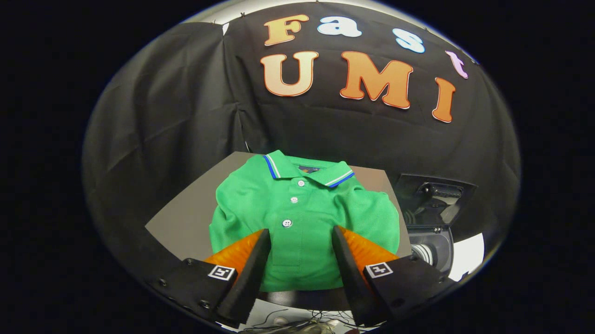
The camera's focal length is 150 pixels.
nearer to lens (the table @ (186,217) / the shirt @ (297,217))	the shirt
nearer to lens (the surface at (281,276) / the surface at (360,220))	the surface at (281,276)
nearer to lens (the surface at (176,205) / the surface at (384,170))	the surface at (176,205)
